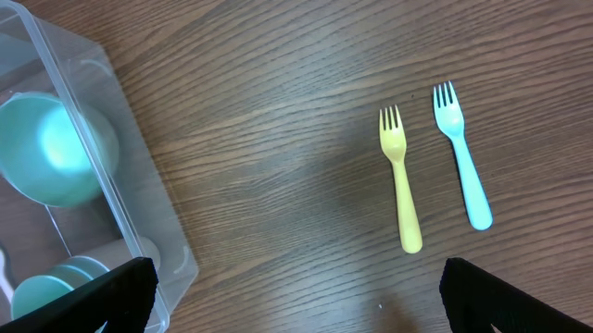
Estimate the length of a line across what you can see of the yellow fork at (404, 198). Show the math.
Real size ≈ 15.7 cm
Endpoints: (386, 108), (415, 251)
Size in pixels = √((415 − 386)² + (251 − 108)²) = 146 px
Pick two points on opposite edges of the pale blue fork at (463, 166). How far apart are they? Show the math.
Real size ≈ 15.7 cm
Endpoints: (439, 84), (482, 229)
Size in pixels = √((482 − 439)² + (229 − 84)²) = 151 px
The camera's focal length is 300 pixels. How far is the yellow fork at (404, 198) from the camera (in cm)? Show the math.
Depth = focal length × real size / size in pixels = 300 × 15.7 / 146 = 32.3 cm
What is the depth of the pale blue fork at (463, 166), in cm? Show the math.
Depth = focal length × real size / size in pixels = 300 × 15.7 / 151 = 31.2 cm
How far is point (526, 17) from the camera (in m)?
0.284
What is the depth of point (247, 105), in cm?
32.9
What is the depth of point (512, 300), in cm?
6.6
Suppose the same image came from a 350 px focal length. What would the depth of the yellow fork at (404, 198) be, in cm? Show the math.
Depth = focal length × real size / size in pixels = 350 × 15.7 / 146 = 37.6 cm
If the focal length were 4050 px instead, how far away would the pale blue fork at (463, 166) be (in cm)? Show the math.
Depth = focal length × real size / size in pixels = 4050 × 15.7 / 151 = 421.1 cm
